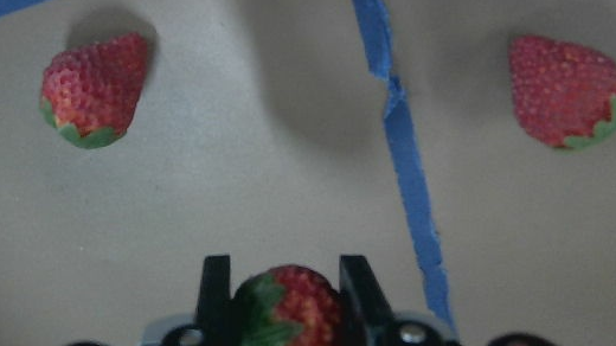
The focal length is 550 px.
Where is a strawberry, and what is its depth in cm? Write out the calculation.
Position in the image: (566, 83)
Opposite edges: (565, 42), (565, 147)
Size in pixels = 147 − 42 = 105 px
Physical size ≈ 3.1 cm
Distance = focal length × physical size ÷ size in pixels = 550 × 3.1 ÷ 105 = 16.2 cm
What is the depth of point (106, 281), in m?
0.226
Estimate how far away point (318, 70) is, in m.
0.182
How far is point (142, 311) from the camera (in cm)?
23.2
